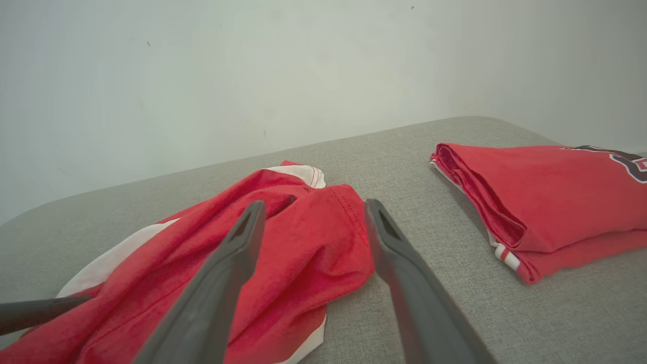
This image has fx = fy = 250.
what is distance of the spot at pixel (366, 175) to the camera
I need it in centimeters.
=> 31.5 centimeters
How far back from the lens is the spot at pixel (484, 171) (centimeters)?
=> 21.9 centimeters
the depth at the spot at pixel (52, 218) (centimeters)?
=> 39.3 centimeters
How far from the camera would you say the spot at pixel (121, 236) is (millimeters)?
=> 299 millimeters
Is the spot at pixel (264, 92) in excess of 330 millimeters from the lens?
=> Yes
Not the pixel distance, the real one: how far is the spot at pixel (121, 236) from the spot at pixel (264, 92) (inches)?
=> 16.5 inches
